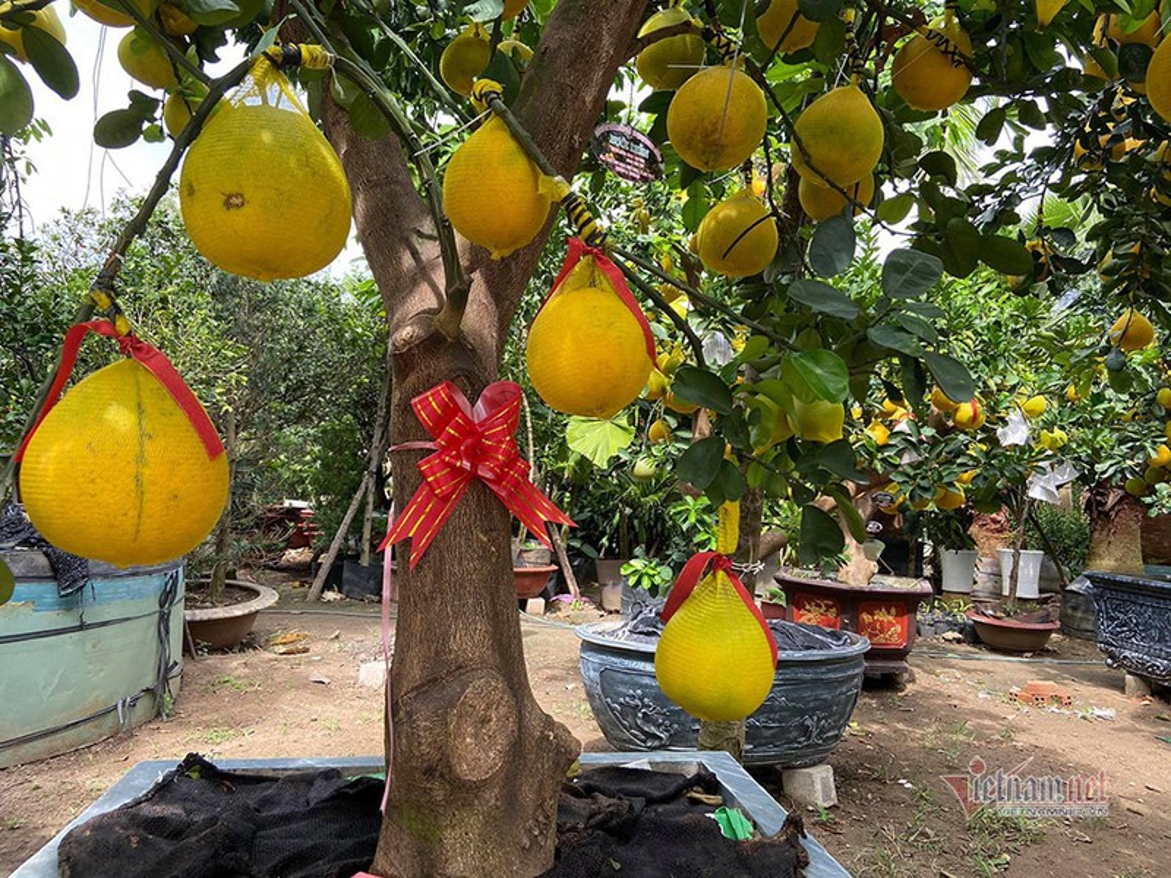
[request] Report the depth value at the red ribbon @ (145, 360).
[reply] Approximately 100.9 centimetres
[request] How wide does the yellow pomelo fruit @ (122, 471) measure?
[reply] Approximately 17.3 centimetres
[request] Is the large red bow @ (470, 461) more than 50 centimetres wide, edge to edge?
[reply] No
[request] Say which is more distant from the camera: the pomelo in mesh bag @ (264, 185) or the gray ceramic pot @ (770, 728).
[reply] The gray ceramic pot
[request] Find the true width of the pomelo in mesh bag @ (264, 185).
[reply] Approximately 18.9 centimetres
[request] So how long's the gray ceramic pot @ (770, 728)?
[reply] Approximately 79.5 centimetres
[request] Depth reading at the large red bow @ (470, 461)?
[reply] Approximately 139.4 centimetres
